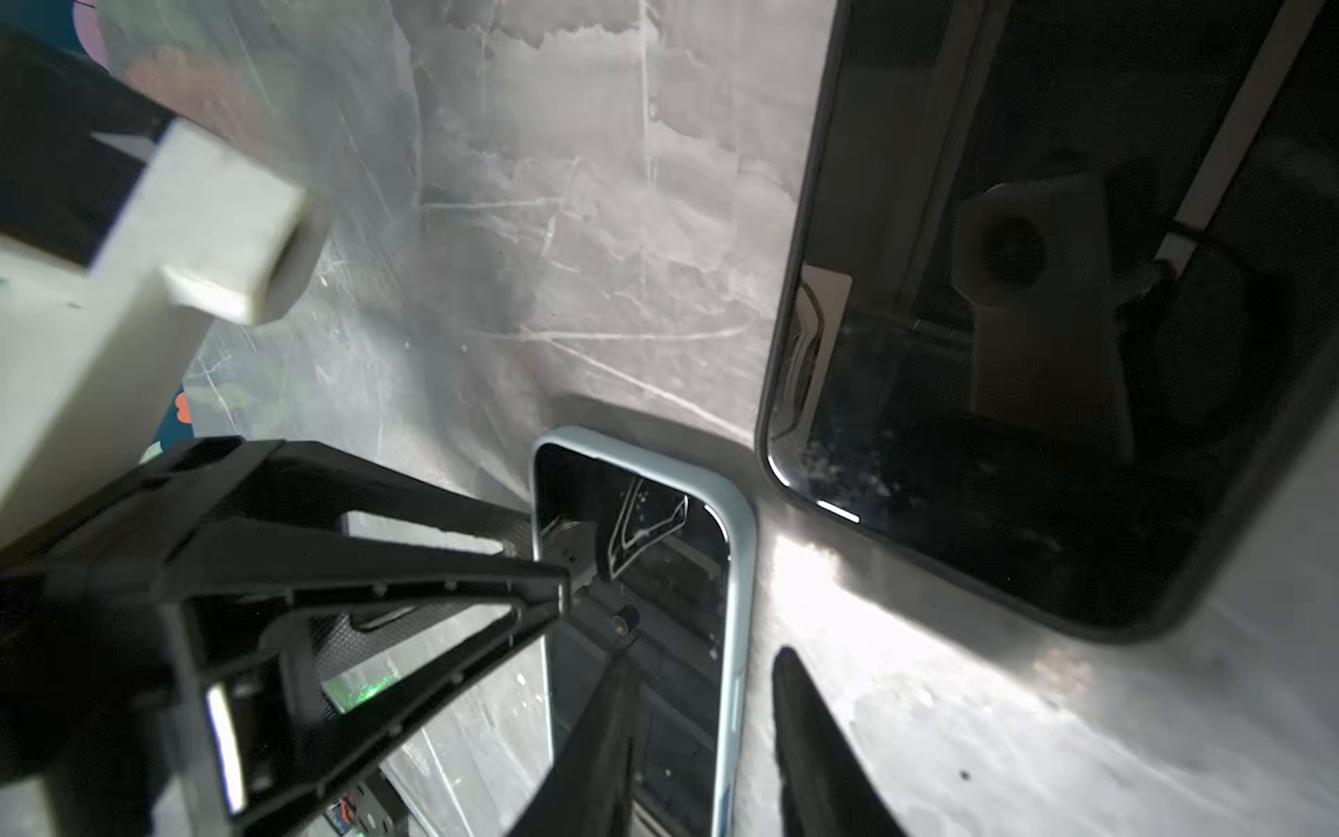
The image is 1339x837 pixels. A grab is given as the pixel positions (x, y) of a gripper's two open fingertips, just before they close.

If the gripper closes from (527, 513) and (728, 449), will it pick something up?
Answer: Yes

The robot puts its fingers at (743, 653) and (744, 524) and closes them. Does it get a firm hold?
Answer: No

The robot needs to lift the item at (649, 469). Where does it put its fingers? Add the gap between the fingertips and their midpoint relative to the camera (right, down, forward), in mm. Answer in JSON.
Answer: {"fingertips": [[506, 531], [683, 438]], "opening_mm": 89, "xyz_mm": [-35, 24, 135]}

